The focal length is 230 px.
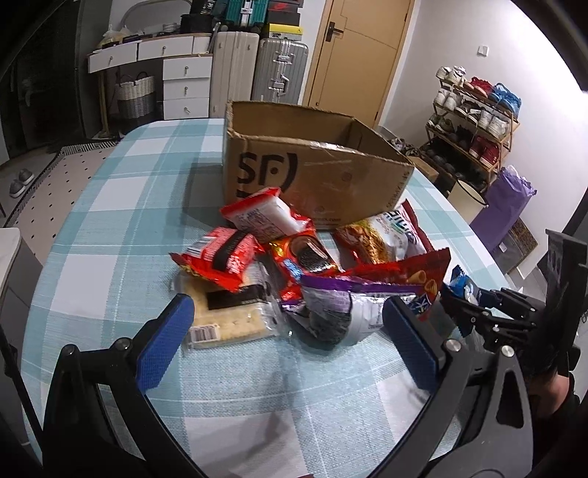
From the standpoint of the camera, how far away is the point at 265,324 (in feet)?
0.532

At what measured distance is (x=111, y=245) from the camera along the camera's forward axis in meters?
0.192

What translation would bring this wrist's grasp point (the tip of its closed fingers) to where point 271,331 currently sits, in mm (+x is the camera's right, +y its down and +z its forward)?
(-13, 43, 31)

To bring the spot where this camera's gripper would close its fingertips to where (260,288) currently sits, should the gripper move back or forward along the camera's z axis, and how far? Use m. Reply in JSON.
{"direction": "forward", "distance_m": 0.050}

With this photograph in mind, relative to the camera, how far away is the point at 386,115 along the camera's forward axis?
2226mm

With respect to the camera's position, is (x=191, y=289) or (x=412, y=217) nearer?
(x=191, y=289)

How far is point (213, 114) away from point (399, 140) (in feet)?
5.218

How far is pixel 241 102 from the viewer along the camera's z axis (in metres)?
0.273

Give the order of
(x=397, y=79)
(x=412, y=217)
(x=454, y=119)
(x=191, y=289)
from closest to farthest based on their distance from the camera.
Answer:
(x=191, y=289), (x=412, y=217), (x=454, y=119), (x=397, y=79)

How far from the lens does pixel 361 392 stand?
0.462 ft

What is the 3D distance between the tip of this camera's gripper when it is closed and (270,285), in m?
0.064

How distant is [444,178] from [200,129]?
64.67 inches

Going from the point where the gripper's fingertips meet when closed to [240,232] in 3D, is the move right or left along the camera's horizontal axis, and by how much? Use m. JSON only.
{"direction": "left", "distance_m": 0.042}

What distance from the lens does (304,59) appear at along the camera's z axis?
1.256 metres

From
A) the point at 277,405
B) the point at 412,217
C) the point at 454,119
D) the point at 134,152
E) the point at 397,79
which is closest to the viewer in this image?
the point at 277,405

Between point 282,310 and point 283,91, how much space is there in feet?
5.368

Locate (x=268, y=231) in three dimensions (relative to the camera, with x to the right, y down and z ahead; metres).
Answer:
(-0.018, 0.001, 0.205)

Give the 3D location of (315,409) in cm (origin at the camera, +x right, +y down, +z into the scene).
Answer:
(2.1, 13.3, 12.8)

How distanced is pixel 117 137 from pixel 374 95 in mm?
2522

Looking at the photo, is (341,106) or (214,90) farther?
(341,106)

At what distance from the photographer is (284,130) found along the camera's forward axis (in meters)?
0.316

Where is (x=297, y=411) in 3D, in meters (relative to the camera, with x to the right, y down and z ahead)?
(0.007, 0.133, 0.125)

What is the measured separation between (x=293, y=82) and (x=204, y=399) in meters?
1.730

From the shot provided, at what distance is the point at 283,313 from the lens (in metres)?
0.177

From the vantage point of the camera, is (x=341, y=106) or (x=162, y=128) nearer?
(x=162, y=128)

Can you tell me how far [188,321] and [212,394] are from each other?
8.0 centimetres

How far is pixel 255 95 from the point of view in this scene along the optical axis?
1420 mm
